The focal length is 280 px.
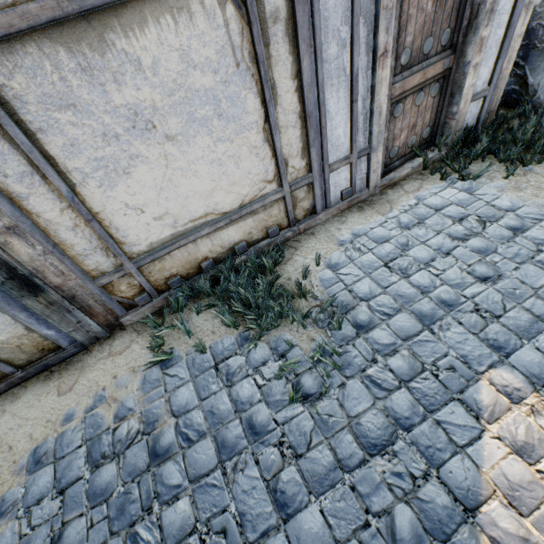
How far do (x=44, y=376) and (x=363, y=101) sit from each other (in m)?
4.36

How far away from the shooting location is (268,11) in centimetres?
205

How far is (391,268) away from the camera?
9.70 ft

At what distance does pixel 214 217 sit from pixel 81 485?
249cm

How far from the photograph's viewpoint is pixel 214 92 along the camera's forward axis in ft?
7.24

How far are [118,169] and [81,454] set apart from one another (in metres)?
2.36

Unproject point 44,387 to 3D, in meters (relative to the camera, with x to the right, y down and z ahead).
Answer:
(-2.29, 1.16, 2.86)

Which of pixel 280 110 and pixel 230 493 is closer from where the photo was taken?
pixel 230 493

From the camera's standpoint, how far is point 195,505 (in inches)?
78.6

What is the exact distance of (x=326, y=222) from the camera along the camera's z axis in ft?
11.9

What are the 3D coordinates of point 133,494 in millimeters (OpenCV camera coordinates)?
(-1024, 1643, 2110)

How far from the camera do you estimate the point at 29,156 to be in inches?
74.4

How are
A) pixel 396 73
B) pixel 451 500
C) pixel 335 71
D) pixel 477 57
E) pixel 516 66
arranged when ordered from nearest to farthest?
pixel 451 500, pixel 335 71, pixel 396 73, pixel 477 57, pixel 516 66

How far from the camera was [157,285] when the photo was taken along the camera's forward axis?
3.08 m

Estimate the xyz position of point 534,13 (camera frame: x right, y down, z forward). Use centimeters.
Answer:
(356, -351, 382)

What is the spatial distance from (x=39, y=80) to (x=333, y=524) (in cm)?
330

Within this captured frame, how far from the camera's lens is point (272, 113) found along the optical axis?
2.49m

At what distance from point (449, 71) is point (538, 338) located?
306 centimetres

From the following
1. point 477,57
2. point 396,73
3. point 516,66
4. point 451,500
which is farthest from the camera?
point 516,66

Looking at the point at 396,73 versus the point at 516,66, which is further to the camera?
the point at 516,66

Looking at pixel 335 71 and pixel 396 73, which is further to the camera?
pixel 396 73

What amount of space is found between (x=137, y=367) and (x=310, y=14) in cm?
340

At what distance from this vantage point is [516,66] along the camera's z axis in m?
4.21
